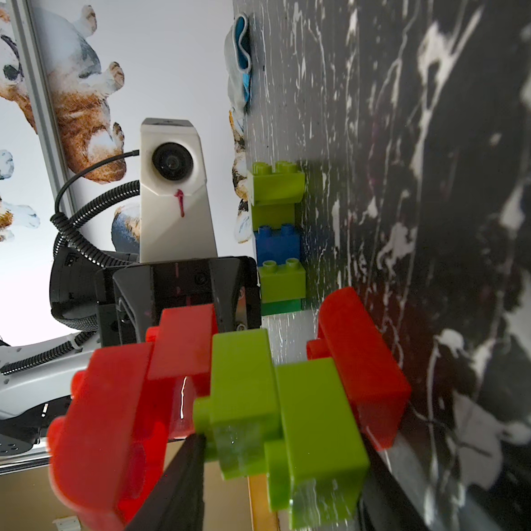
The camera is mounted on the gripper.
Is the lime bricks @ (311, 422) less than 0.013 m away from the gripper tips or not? No
